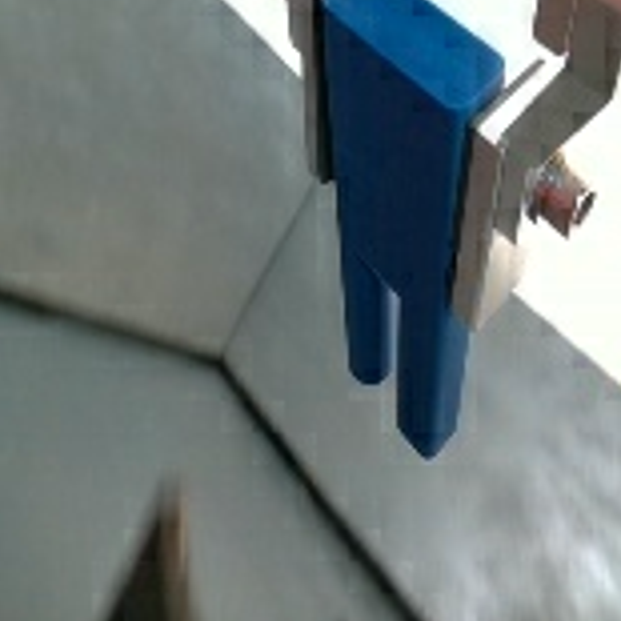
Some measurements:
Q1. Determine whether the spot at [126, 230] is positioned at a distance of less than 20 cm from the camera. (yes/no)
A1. no

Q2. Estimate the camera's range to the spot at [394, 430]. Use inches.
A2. 15.1

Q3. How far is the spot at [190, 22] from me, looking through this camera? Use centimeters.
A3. 43.7

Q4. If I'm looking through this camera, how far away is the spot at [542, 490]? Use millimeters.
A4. 356

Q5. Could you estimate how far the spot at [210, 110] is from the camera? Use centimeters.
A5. 44.3

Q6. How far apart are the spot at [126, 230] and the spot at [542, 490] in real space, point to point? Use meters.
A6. 0.268

